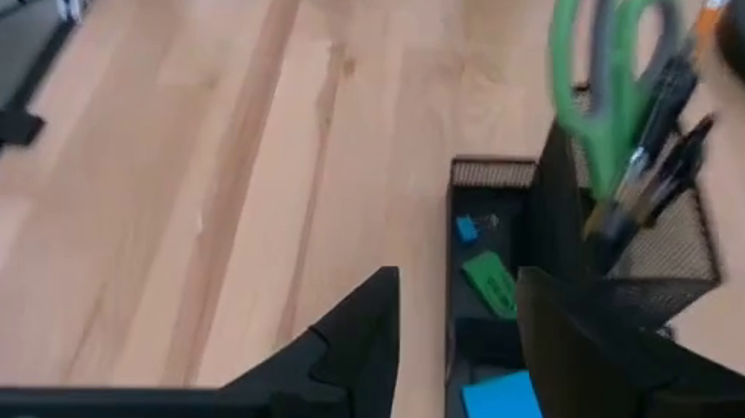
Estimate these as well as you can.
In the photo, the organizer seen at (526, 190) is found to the right of the gripper.
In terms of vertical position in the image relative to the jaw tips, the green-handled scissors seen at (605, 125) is further up.
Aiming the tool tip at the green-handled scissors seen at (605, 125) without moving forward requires 7.5 cm right and 1.1 cm up.
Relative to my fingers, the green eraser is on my right.
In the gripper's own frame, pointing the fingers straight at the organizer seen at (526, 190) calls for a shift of 6.3 cm right and 4.8 cm down.
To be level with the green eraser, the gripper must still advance 15.3 cm.
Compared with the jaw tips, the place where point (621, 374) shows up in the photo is lower.
